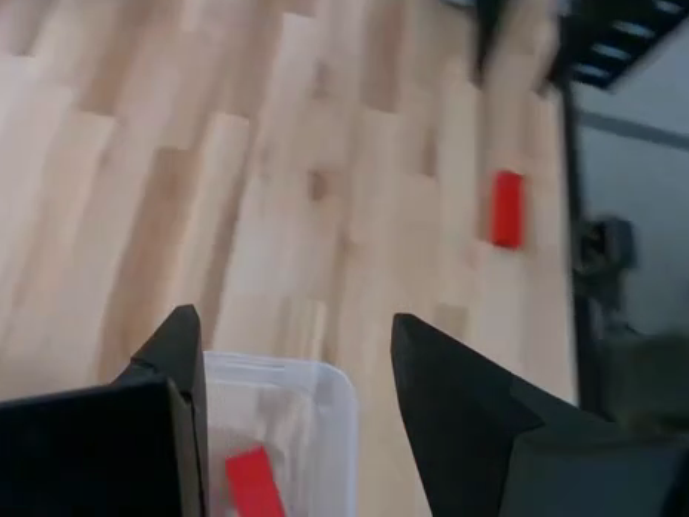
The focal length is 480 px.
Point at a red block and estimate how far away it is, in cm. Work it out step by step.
Pixel: (255, 492)
Opposite edges: (231, 493), (274, 481)
Span in the image = sqrt((274 - 231)^2 + (493 - 481)^2) = 45 px
Physical span: about 3.0 cm
Distance from the camera = focal length * physical span / span in the image = 480 * 3.0 / 45 = 32.0 cm
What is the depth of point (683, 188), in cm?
149.3
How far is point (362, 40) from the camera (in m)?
0.51
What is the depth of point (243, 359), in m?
0.38
